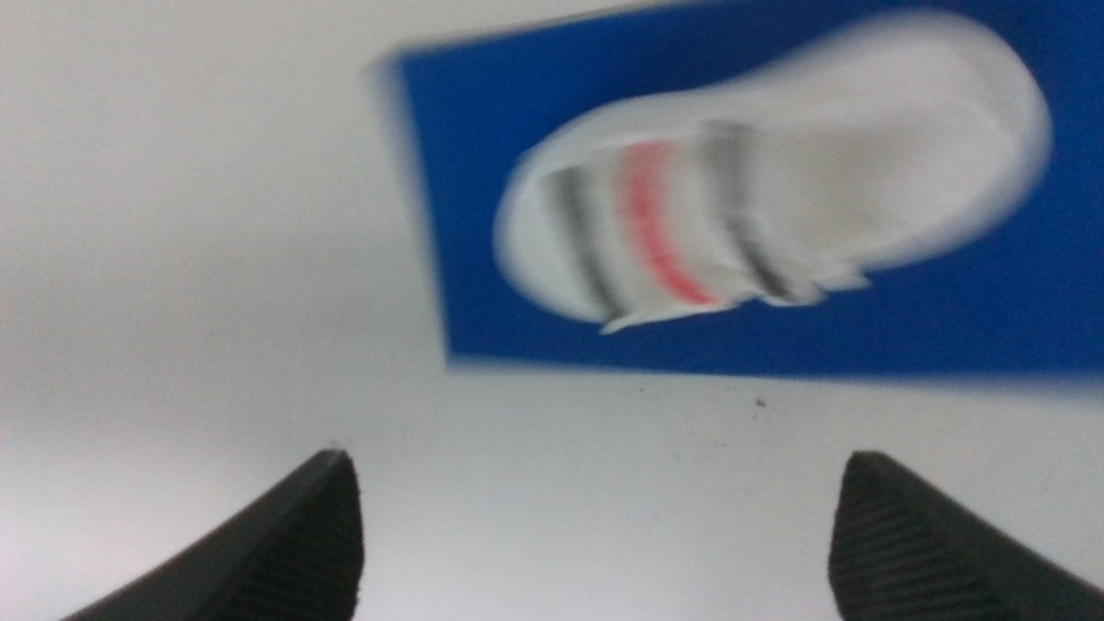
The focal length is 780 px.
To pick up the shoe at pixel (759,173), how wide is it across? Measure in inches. 2.5
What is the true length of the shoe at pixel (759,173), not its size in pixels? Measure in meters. 0.147
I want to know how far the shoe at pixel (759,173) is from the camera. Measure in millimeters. 186
